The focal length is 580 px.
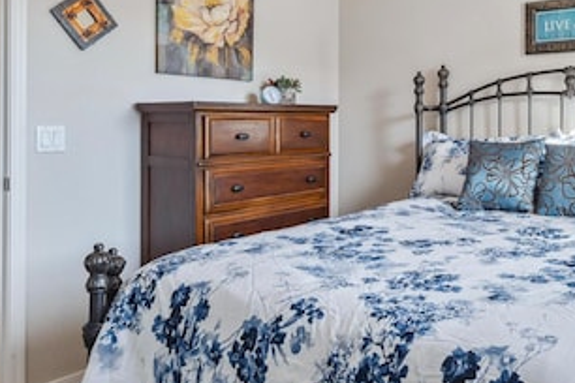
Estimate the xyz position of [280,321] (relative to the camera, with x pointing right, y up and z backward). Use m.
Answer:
(0.00, -0.31, -1.50)

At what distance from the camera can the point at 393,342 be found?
4.15ft

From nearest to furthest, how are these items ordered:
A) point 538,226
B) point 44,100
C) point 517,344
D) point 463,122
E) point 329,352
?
point 517,344 < point 329,352 < point 538,226 < point 44,100 < point 463,122

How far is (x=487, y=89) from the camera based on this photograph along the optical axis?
341 centimetres

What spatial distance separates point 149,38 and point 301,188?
1.19 meters

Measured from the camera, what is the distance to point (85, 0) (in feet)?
9.72

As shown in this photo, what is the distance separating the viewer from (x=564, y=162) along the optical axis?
2.48 metres

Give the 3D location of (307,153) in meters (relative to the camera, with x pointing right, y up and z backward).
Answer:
(0.14, 0.24, -3.56)

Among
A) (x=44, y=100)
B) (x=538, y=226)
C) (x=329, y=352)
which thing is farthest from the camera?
(x=44, y=100)

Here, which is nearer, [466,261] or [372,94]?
[466,261]

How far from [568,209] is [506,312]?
1.37m

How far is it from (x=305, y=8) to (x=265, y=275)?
2.84 m

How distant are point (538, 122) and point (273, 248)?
2.02m

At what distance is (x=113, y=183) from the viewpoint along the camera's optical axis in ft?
10.5

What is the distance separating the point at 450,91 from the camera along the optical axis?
361 centimetres

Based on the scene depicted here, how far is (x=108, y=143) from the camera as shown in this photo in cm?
315

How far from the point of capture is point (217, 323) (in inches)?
64.6

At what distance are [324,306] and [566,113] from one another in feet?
7.57

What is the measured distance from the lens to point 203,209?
2.99m

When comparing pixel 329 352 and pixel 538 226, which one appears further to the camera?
pixel 538 226

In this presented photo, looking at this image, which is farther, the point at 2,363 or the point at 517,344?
the point at 2,363

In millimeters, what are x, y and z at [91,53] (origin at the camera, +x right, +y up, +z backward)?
(-941, 695, -3036)

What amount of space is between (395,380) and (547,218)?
4.94ft
